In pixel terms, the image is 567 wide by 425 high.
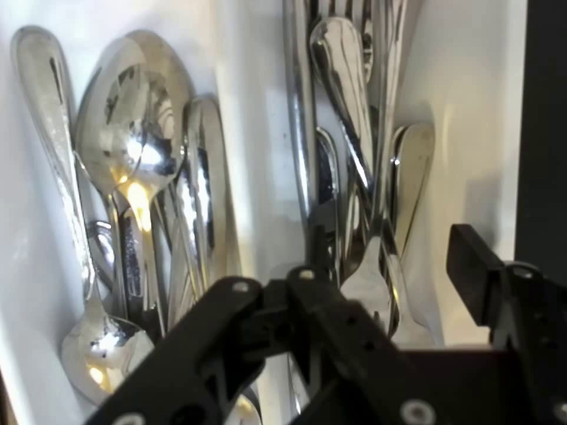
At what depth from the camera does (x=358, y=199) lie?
19.1cm

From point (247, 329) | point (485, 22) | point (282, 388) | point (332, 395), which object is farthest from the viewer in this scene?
point (282, 388)

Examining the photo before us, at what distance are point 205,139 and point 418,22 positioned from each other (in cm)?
9.8

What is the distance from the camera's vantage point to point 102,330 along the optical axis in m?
0.196

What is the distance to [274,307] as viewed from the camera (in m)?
0.118

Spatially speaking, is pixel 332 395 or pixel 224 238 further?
pixel 224 238

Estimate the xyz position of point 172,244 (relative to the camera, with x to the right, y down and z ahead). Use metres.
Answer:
(-0.048, 0.014, 0.192)

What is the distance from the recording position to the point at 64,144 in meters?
0.179

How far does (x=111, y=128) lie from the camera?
0.575 ft

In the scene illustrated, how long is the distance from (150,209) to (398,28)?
126 mm

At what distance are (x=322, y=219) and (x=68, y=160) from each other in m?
0.107

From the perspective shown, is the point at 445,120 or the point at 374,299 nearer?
the point at 445,120

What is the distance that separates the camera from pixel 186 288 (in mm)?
198

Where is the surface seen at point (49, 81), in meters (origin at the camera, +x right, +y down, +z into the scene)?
(-0.090, -0.051, 0.174)

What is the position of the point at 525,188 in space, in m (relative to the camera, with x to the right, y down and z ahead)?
(0.114, -0.011, 0.196)

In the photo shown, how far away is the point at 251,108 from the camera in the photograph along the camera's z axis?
0.545 ft

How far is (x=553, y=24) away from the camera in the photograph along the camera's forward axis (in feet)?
0.584

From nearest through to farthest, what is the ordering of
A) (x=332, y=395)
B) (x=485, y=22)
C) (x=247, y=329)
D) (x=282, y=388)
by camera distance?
(x=332, y=395), (x=247, y=329), (x=485, y=22), (x=282, y=388)

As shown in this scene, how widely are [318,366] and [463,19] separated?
0.478 feet

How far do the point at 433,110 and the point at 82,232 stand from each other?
6.21 inches

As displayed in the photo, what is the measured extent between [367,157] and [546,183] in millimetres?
88

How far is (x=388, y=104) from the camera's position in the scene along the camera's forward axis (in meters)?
0.181

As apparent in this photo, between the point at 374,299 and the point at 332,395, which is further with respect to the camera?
the point at 374,299
